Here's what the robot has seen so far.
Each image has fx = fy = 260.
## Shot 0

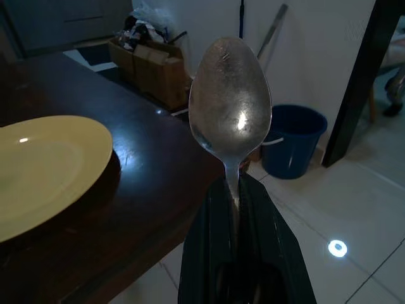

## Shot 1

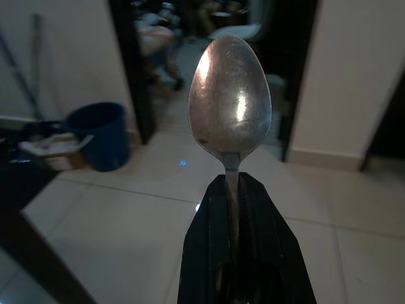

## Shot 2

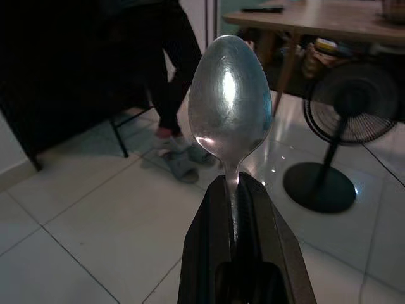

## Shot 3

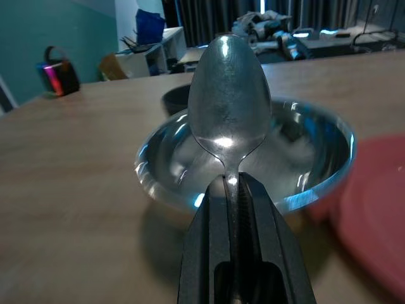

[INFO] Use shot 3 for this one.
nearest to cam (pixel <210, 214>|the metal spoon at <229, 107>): Pixel <210, 214>
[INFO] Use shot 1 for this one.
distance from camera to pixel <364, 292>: 803 mm
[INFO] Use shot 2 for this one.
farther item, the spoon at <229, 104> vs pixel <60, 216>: Pixel <60, 216>
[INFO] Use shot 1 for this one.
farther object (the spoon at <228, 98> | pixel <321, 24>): Pixel <321, 24>
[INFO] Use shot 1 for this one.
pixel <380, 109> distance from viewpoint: 1011 mm
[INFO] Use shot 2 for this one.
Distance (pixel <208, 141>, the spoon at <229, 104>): 20 mm
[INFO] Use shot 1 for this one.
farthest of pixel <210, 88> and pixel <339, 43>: Pixel <339, 43>
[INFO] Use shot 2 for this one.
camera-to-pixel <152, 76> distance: 1123 mm
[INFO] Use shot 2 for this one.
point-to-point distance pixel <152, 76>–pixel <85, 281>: 826 mm
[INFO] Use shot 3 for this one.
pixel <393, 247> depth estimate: 162 mm
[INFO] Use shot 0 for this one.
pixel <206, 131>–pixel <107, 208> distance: 164 mm
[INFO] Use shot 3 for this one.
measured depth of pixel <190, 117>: 140 mm
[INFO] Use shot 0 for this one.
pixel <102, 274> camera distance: 196 mm
